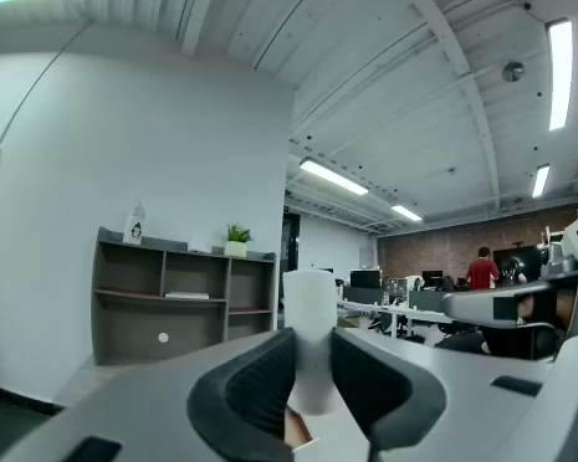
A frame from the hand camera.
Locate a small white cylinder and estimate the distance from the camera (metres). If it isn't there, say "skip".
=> (x=311, y=311), 0.11 meters
